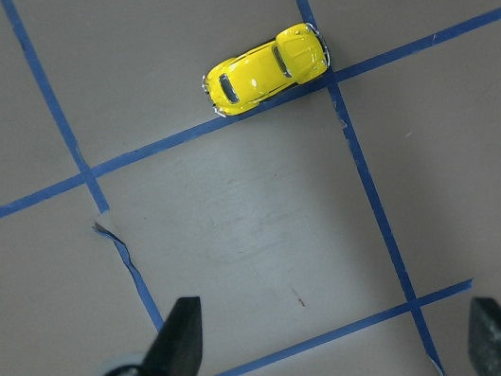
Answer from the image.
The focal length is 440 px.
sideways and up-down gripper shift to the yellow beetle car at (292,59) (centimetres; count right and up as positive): -1.7, +10.8
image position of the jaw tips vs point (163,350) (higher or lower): higher
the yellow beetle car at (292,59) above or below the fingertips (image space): above
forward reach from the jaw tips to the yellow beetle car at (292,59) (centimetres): 18.8
